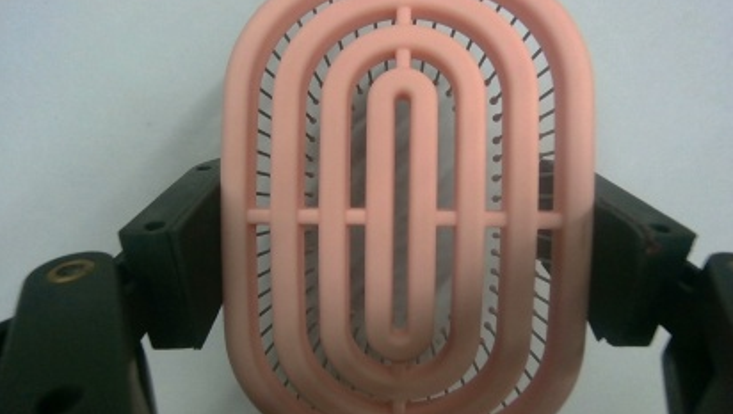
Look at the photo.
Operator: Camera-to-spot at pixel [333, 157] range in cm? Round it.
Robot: 8 cm
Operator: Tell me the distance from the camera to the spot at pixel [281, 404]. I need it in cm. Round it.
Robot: 8 cm
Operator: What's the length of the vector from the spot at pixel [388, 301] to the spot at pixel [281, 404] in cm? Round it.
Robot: 3 cm
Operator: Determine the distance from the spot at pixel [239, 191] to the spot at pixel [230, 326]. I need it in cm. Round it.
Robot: 3 cm
